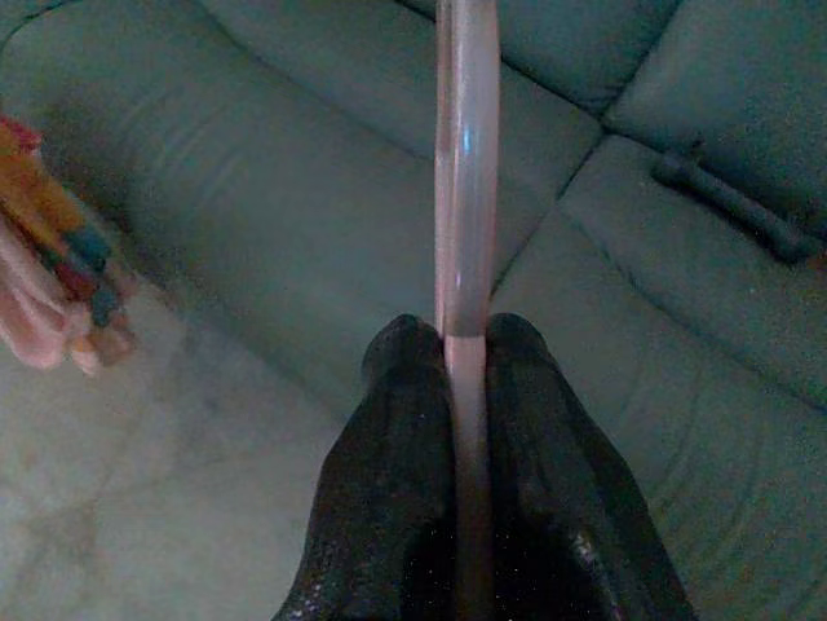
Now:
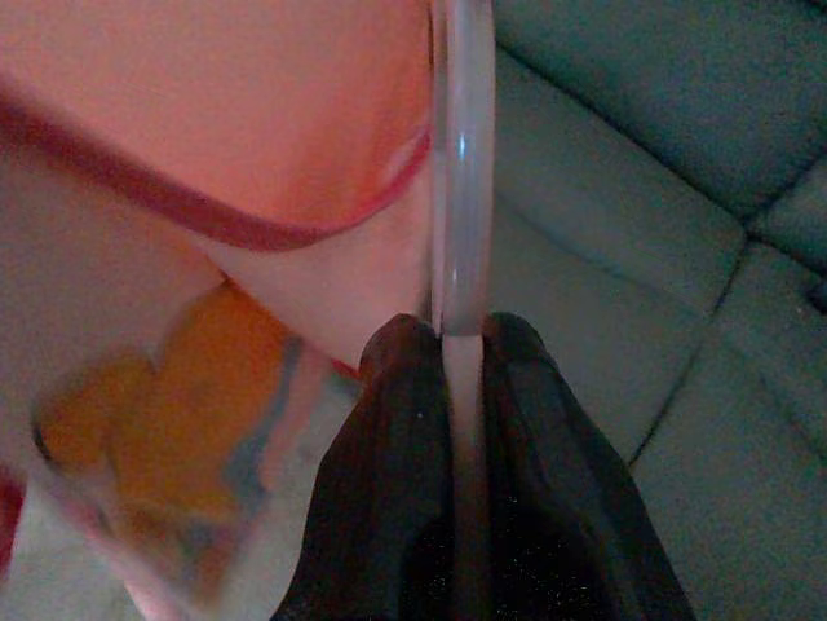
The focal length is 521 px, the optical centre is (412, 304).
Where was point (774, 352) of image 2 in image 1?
[614, 220]
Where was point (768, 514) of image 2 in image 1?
[598, 348]
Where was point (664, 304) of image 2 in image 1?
[510, 191]
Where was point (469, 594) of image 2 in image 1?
on the gripper
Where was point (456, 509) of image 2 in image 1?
on the gripper
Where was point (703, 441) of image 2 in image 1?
[541, 298]
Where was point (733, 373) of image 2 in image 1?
[574, 241]
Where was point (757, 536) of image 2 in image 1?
[589, 367]
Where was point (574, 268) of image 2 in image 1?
[421, 168]
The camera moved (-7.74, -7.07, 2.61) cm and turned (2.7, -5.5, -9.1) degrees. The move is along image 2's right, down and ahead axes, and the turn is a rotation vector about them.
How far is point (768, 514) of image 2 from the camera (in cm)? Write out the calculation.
Match in image 1: (598, 348)
Lens distortion: small
Corrected for the turn = (598, 348) rotated by (-2.7, 5.5, 9.1) degrees = (646, 409)
Parallax in x = 646 - 768 = -122 px
Pixels from centre = 646 - 412 = 234 px
Depth = (focal length × move right - pixels from centre × move ahead) / parallax = (521 × (-7.74) - 234 × 2.61) / (-122) = (-4032.54 - 610.74) / (-122) = -4643.28 / (-122) = 38.1 cm
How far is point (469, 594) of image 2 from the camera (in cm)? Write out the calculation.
Match in image 1: it moves with the camera, so can't triangulate
Depth by eye ≈ 6.6 cm
